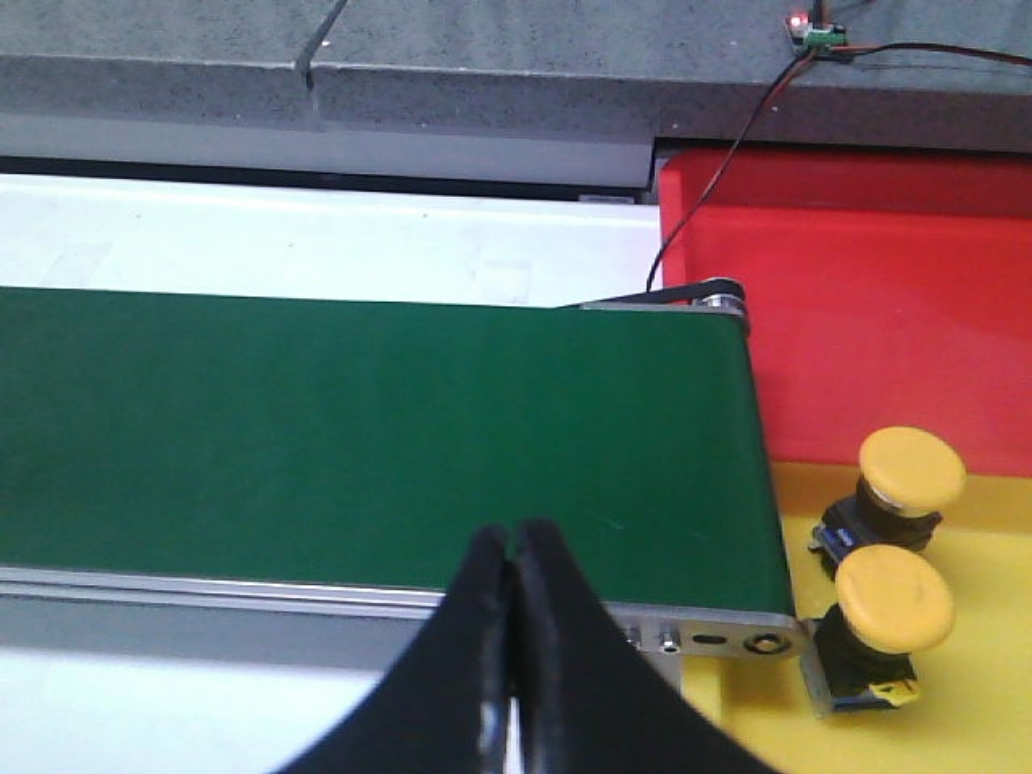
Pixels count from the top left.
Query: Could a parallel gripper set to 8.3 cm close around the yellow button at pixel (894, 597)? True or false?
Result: True
